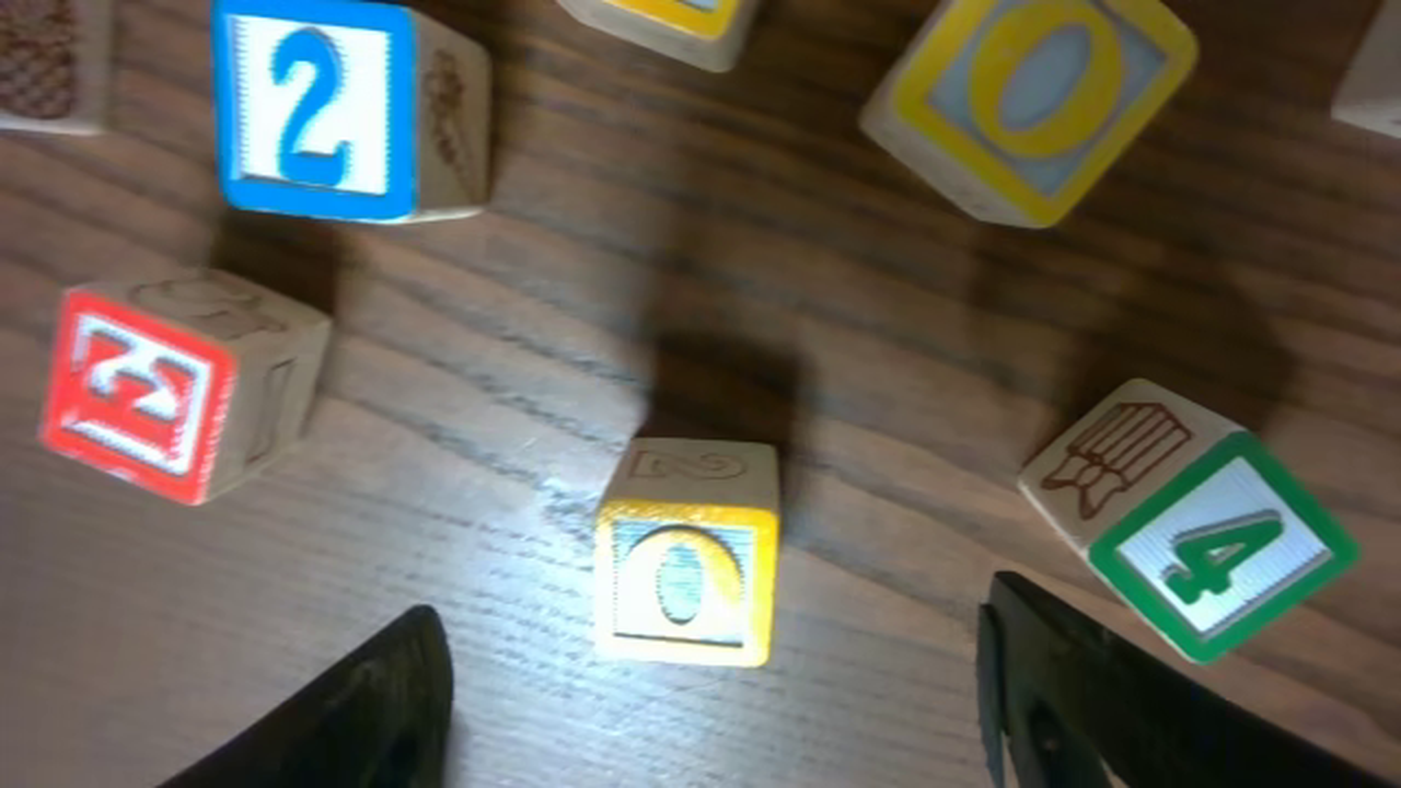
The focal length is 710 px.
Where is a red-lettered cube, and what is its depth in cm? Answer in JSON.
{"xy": [143, 392], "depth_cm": 11.6}
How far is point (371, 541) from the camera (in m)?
0.155
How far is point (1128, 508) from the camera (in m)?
0.109
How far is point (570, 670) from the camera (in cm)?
15.9
